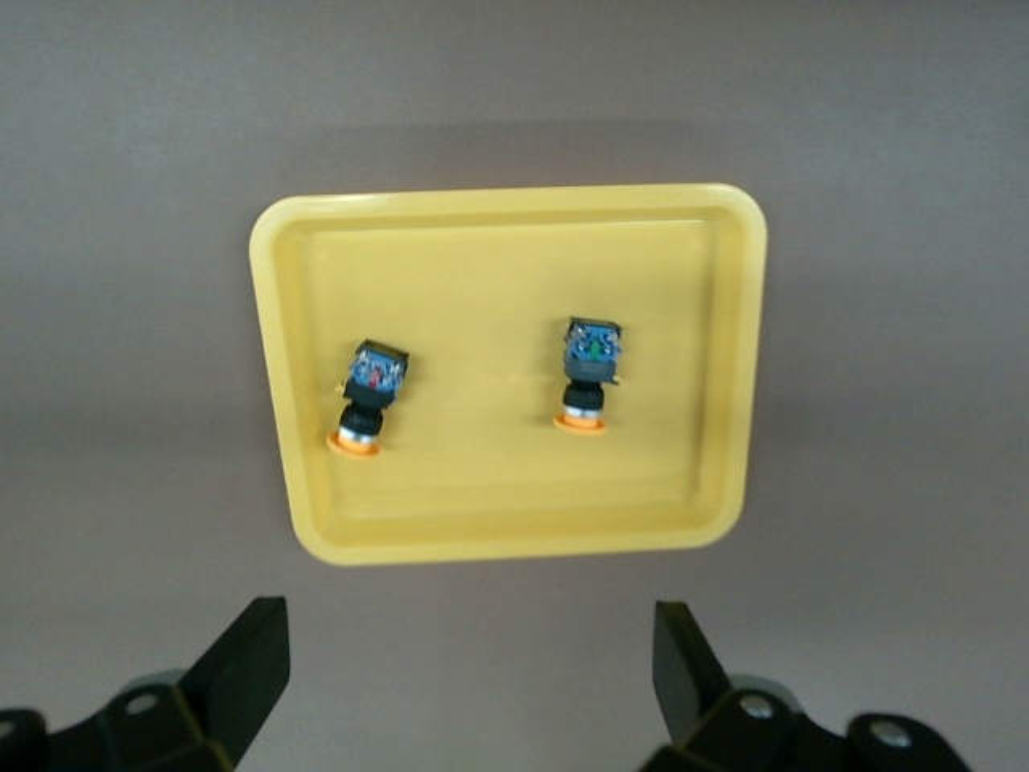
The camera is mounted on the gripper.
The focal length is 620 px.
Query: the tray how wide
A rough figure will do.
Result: ~34 centimetres
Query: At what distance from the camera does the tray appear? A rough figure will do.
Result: ~48 centimetres
